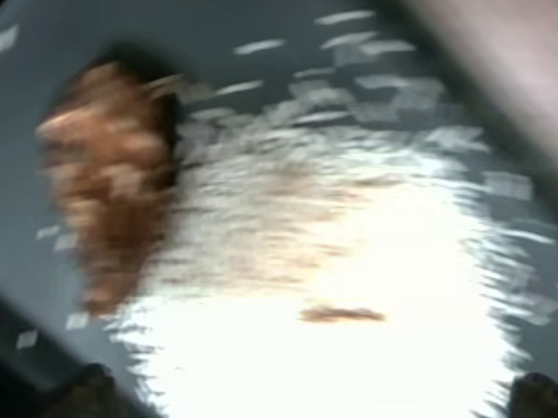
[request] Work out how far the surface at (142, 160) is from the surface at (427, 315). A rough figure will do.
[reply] 4 inches
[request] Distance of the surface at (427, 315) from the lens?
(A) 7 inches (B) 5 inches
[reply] A
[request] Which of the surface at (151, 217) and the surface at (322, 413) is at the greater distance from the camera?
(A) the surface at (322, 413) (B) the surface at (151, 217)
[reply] A
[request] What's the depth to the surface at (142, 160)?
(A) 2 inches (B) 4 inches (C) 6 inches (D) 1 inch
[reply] C
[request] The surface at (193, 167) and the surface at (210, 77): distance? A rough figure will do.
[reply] 1 inch
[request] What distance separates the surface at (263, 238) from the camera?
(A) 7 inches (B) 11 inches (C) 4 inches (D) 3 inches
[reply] A
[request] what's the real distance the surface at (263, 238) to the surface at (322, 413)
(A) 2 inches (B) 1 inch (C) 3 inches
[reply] C
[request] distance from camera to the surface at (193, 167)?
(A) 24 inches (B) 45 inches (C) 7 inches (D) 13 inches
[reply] C
